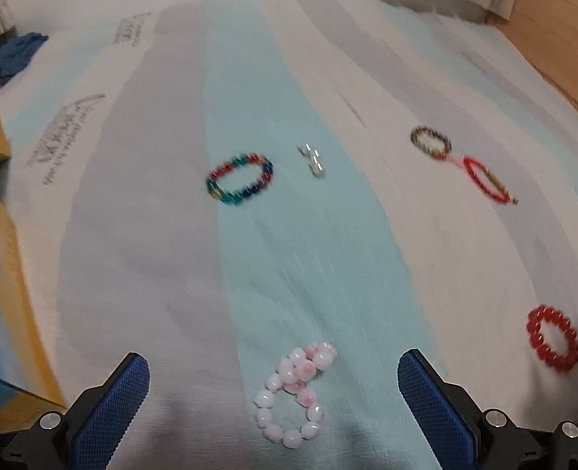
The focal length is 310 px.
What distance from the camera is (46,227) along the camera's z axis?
0.240 m

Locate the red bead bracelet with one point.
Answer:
(553, 338)

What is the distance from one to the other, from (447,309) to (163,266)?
0.737 feet

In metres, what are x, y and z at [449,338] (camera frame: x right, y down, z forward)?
(0.124, 0.075, 0.203)

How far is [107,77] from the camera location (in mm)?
489

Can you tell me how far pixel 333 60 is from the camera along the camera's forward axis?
539 millimetres

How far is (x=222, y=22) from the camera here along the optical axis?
27.29 inches

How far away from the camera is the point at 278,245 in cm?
24.3

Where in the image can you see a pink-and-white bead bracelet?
(295, 402)

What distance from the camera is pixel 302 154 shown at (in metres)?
0.317

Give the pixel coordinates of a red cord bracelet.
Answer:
(484,180)

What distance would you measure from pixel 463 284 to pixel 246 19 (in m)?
0.844

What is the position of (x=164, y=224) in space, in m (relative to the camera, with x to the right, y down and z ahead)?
(-0.105, -0.010, 0.248)

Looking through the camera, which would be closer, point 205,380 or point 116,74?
point 205,380

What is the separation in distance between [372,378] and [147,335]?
15.6cm

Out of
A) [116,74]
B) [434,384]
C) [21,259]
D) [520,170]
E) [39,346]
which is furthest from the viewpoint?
[116,74]

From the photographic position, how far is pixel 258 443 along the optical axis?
155 mm

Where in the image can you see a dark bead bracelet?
(430,139)

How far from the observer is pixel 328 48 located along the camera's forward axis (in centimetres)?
58.8

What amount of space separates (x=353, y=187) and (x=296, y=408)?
20.2 centimetres

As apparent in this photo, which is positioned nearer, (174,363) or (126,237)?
(174,363)

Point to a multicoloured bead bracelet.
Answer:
[240, 179]
